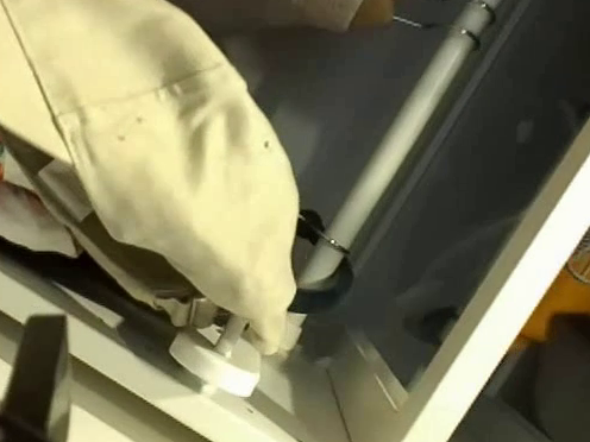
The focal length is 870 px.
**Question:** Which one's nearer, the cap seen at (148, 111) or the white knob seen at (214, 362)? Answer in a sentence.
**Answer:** That would be the cap.

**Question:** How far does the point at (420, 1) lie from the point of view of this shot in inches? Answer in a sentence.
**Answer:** That's 29.2 inches.

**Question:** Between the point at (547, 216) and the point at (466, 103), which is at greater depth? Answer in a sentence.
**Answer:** The more distant is the point at (466, 103).

